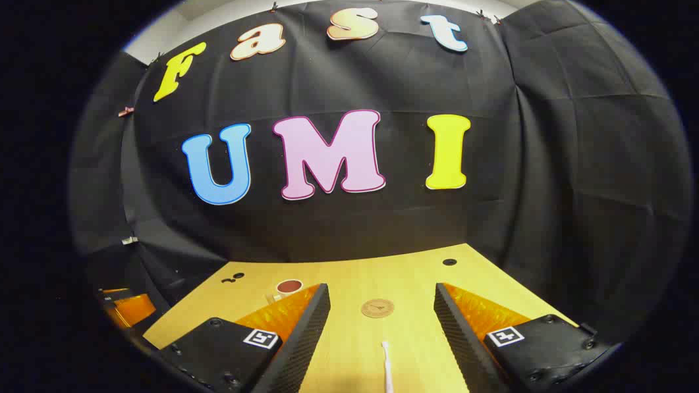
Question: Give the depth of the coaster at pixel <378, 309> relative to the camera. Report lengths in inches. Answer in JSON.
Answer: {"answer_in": 19.4}

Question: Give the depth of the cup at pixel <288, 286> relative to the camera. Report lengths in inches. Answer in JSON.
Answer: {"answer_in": 20.4}

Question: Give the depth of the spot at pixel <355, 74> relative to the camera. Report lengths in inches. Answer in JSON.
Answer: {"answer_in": 24.1}

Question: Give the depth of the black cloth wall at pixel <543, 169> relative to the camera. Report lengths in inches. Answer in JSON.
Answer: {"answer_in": 22.3}

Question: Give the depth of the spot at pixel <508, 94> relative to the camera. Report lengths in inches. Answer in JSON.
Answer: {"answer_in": 24.2}

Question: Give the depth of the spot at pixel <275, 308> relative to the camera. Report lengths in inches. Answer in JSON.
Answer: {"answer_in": 4.3}

